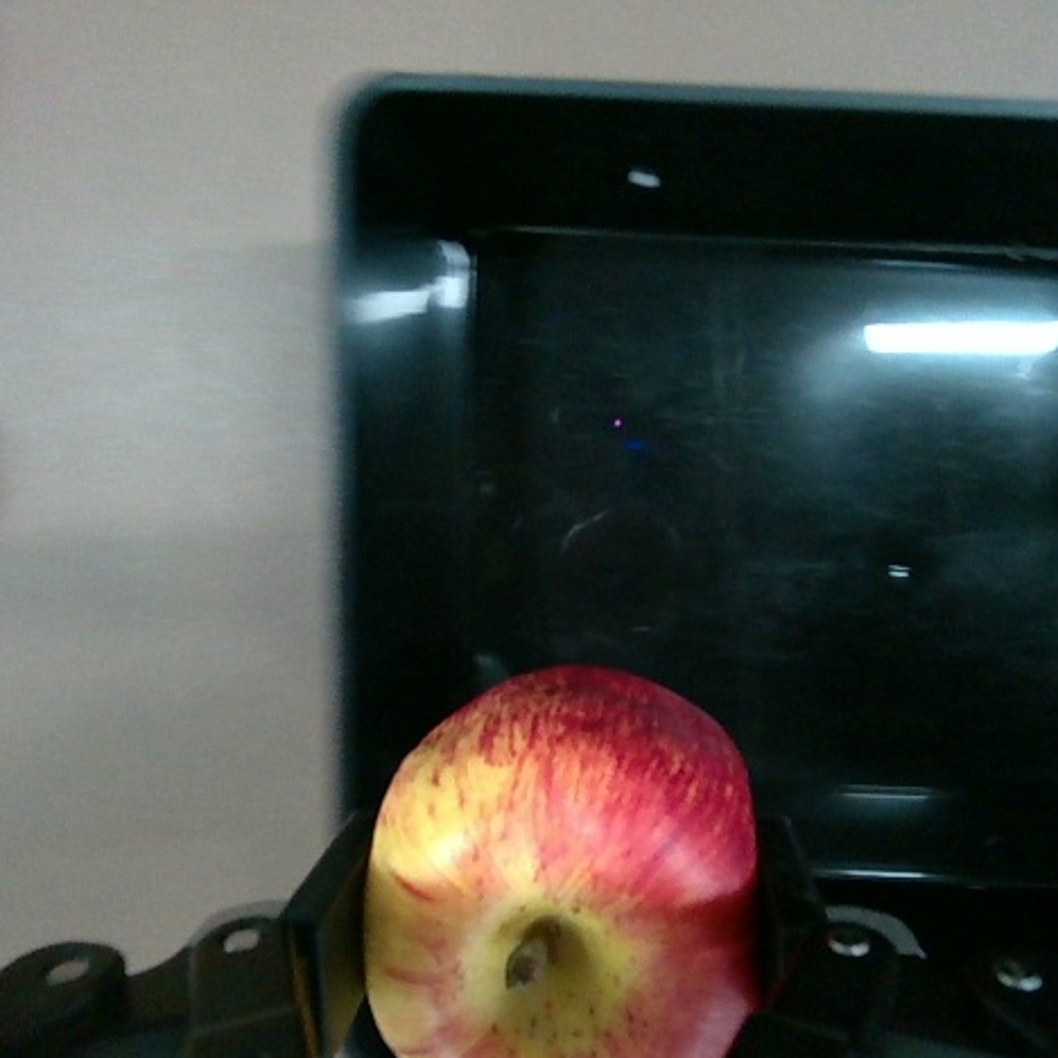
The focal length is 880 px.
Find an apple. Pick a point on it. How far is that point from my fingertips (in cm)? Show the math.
Where the fingertips would meet: pixel (569, 883), depth ≈ 16.4 cm
Apple: pixel (566, 871), depth ≈ 13.1 cm
Ahead = object depth - fingertip depth = 13.1 - 16.4 = -3.3 cm
Right of the fingertips ≈ 0.2 cm
Down from the fingertips ≈ -1.4 cm
Straight-line distance = √(ahead² + right² + down²) = √((-3.3)² + 0.2² + (-1.4)²) = 3.6 cm
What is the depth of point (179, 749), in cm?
31.7
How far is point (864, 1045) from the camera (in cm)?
8.8
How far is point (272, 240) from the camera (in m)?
0.29
